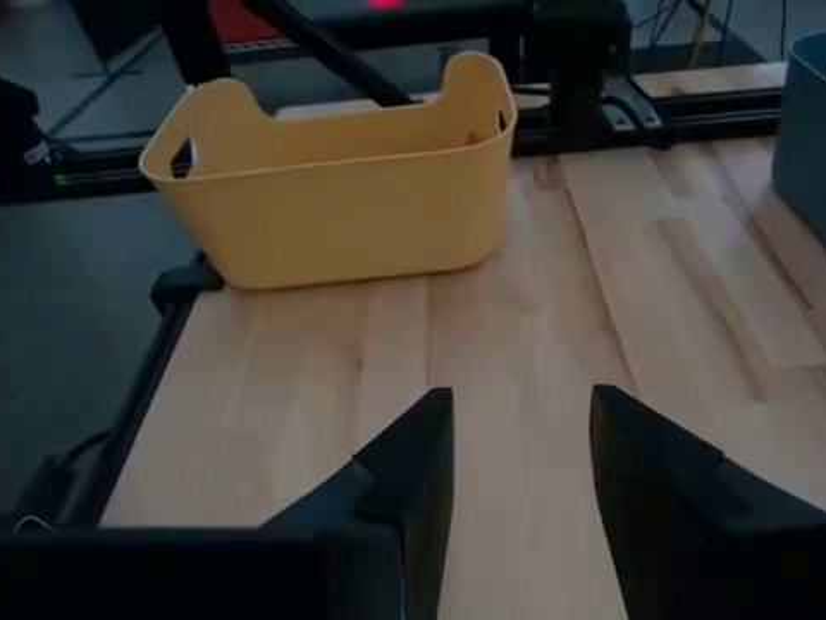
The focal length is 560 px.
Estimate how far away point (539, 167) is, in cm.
57.7
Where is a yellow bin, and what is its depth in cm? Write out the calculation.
Location: (345, 197)
Edges: (162, 193), (509, 156)
Span in pixels = sqrt((509 - 162)**2 + (193 - 156)**2) = 349 px
True span ~ 24.4 cm
Depth = focal length * true span / span in pixels = 560 * 24.4 / 349 = 39.2 cm
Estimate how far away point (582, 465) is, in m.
0.332
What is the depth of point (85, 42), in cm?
358.5
